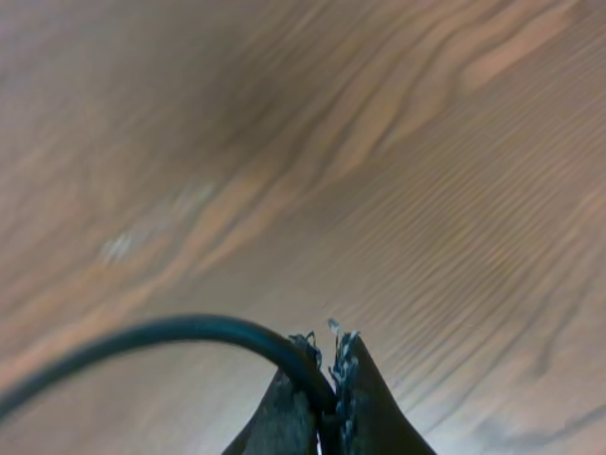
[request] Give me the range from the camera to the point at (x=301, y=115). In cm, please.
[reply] roughly 28.6 centimeters
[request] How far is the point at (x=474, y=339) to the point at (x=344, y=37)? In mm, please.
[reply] roughly 228 millimeters
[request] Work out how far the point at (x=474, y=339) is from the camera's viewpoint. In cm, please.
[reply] roughly 26.0 centimeters
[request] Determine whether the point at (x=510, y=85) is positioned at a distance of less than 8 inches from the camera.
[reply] no
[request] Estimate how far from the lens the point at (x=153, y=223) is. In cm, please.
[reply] roughly 27.8 centimeters
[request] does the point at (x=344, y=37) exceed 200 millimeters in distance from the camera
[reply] yes
